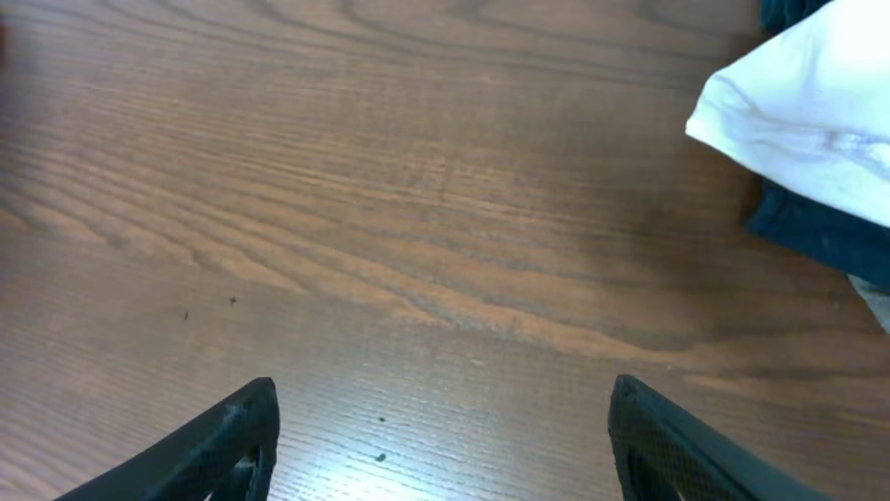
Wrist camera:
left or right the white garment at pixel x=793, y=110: right
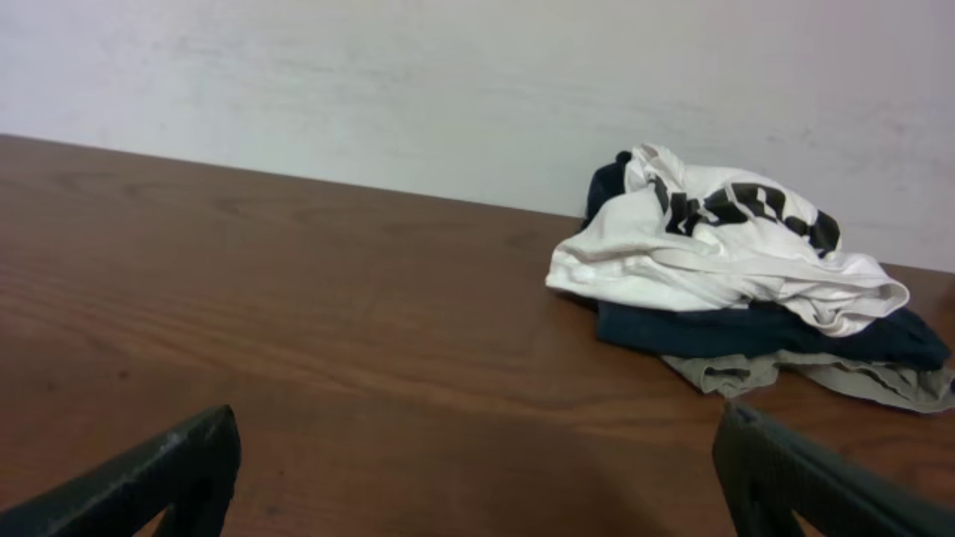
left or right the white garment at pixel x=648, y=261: right
